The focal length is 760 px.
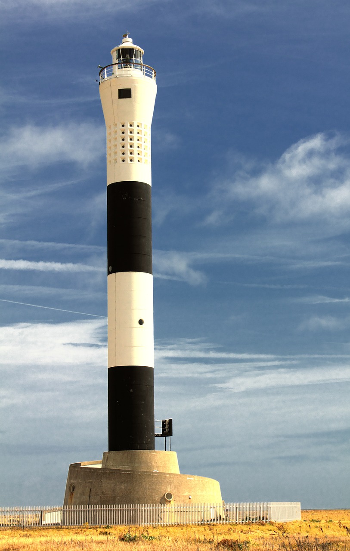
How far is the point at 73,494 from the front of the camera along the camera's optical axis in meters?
52.5

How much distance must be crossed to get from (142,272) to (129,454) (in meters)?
12.8

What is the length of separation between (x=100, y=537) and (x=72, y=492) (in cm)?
1163

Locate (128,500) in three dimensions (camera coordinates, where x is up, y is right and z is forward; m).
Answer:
(-14.60, -3.04, 49.19)

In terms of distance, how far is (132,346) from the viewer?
5341cm

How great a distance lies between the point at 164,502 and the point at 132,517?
8.73 ft

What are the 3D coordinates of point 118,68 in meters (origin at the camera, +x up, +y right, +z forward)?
(15.78, -4.34, 57.91)

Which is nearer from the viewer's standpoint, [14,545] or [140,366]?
[14,545]

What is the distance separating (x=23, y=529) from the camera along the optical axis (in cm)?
4531

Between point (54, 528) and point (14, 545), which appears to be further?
point (54, 528)

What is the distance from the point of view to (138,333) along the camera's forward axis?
53781 millimetres

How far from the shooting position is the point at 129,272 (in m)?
54.3

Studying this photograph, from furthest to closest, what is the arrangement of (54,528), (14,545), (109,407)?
(109,407) > (54,528) > (14,545)

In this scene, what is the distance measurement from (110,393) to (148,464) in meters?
5.66

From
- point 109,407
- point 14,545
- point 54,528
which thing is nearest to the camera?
point 14,545

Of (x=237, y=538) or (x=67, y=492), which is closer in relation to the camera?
(x=237, y=538)

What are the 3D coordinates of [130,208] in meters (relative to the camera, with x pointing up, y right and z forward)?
(4.83, -3.22, 55.16)

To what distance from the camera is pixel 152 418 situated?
53.7 metres

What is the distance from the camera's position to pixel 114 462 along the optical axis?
171 feet

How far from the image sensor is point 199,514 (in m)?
49.1

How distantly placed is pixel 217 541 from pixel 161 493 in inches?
453

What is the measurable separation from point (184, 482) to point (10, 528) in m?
11.8

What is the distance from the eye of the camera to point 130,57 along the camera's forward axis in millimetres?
59469
